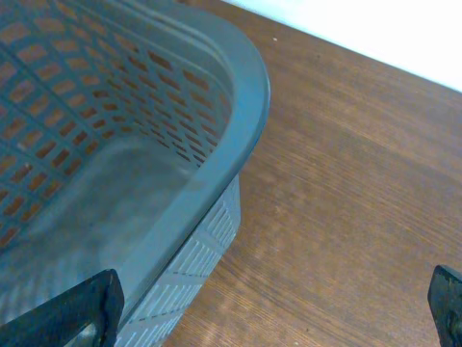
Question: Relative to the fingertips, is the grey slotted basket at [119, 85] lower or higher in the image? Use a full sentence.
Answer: The grey slotted basket at [119, 85] is higher in the image.

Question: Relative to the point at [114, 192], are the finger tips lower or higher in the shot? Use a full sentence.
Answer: The finger tips are lower in the shot.

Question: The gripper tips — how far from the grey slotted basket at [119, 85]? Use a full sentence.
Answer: The grey slotted basket at [119, 85] sits 0.332 m from the gripper's fingertips.

